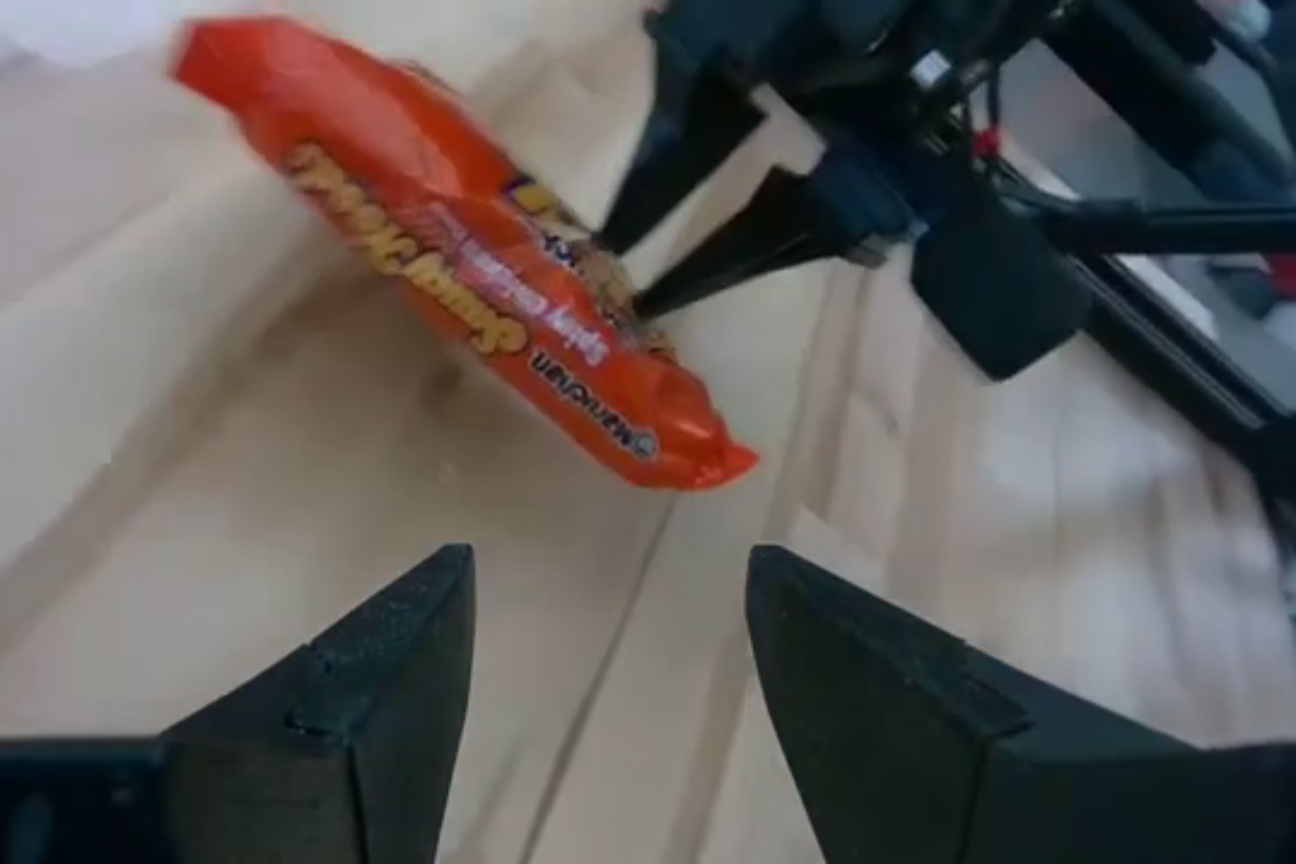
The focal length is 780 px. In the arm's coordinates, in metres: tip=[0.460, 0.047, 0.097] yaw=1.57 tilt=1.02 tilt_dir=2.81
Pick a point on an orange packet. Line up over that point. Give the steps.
Orange packet: pixel (355, 124)
Where the gripper would land: (393, 732)
Offset right in the picture ≈ -0.045 m
Offset up in the picture ≈ 0.110 m
Picture right, in the arm's axes = (cos(yaw), sin(yaw)) = (cos(1.57), sin(1.57)) = (0.001, 1.000)
Picture up, in the arm's axes = (-sin(yaw), cos(yaw)) = (-1.000, 0.001)
Move = offset right · picture right + offset up · picture up = -0.045 · (0.001, 1.000) + 0.110 · (-1.000, 0.001) = (-0.110, -0.045) m
Goal = tip + move = (0.460, 0.047) + (-0.110, -0.045) = (0.350, 0.002) m
Length of the move = √((-0.110)² + (-0.045)²) = 0.119 m
Lined up to begin with (within 0.02 m)? 0.119 ≥ 0.02, so no
